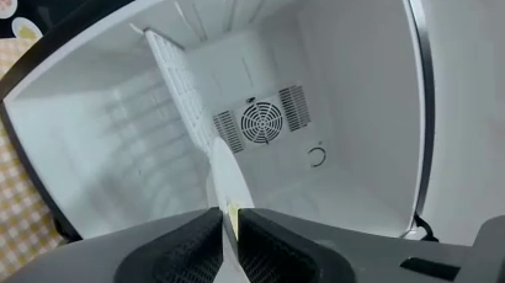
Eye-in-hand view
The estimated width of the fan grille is 8.1 cm.
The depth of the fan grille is 34.5 cm.
